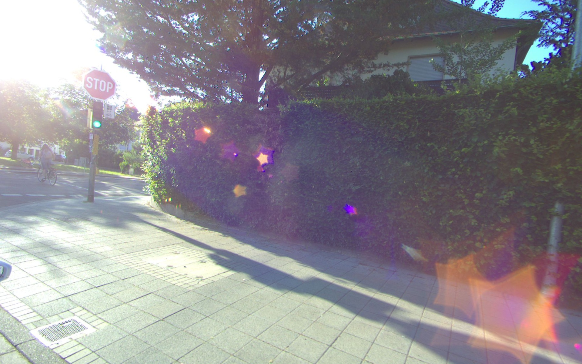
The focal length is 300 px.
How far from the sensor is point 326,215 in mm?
5817

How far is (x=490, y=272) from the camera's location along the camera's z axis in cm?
451

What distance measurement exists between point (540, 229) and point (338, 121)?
136 inches

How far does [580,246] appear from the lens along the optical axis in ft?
12.6

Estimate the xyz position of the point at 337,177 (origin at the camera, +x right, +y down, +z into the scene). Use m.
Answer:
(0.85, -0.22, 5.62)

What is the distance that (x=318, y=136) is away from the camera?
5.75 meters

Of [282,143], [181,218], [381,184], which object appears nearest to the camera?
[381,184]

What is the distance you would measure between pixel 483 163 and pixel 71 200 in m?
12.0

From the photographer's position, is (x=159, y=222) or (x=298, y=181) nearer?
(x=298, y=181)

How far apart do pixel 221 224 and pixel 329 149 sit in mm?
3387

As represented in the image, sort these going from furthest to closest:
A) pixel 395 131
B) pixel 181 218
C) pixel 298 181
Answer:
pixel 181 218 > pixel 298 181 > pixel 395 131

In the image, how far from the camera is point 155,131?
8.70 meters

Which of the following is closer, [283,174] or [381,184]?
[381,184]

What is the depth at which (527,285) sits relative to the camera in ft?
14.1

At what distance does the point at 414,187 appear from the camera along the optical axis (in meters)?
4.99

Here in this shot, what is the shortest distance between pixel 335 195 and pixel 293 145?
1299mm

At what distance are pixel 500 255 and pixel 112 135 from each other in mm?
38674

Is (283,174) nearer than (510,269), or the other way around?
(510,269)

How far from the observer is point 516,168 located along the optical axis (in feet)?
13.9

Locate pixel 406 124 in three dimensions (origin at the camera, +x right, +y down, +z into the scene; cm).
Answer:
(190, -105, 497)

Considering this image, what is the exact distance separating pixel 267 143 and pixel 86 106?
34884 mm

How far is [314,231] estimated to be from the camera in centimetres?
602

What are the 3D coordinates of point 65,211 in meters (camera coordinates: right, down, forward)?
(-5.90, 0.53, 7.76)
